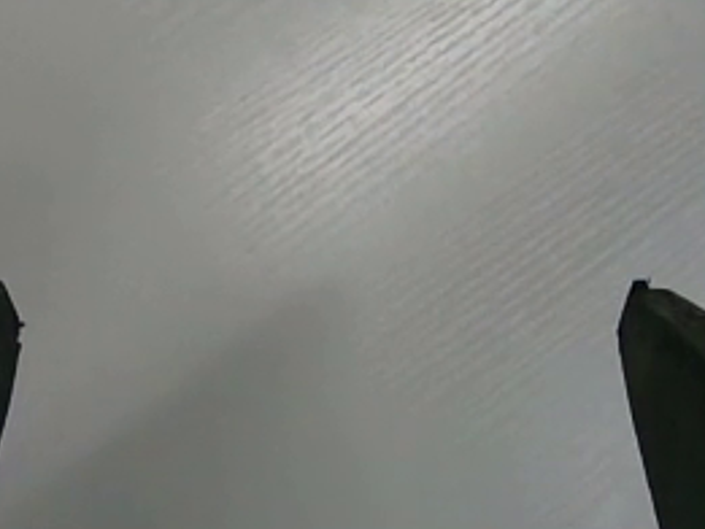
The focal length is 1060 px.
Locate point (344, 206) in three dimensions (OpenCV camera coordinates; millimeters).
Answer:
(-2, -15, 278)

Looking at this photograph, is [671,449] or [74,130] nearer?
[671,449]

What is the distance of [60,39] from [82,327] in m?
0.07

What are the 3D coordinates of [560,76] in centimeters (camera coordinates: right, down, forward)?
(5.7, -5.2, 28.8)

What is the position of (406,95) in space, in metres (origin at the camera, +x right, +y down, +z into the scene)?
(0.014, -0.045, 0.280)

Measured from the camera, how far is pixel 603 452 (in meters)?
0.30

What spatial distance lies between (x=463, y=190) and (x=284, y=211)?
49mm

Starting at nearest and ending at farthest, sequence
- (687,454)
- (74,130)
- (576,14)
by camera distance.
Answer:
(687,454), (74,130), (576,14)

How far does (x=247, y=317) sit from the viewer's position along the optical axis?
274 millimetres

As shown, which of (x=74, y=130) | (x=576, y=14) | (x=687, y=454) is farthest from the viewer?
(x=576, y=14)

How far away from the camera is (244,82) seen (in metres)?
0.27

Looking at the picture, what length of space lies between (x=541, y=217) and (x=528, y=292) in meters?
0.02

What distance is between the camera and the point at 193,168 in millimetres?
269

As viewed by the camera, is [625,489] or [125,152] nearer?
[125,152]

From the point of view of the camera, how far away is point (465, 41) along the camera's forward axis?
283 millimetres

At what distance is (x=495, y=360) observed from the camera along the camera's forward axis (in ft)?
0.94

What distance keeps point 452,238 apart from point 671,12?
91mm

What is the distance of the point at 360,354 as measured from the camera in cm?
28.0

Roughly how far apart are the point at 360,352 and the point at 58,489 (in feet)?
0.27

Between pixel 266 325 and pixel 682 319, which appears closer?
pixel 682 319

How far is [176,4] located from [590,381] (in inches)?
5.92

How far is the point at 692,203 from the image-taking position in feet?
0.98

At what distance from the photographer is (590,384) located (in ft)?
0.96
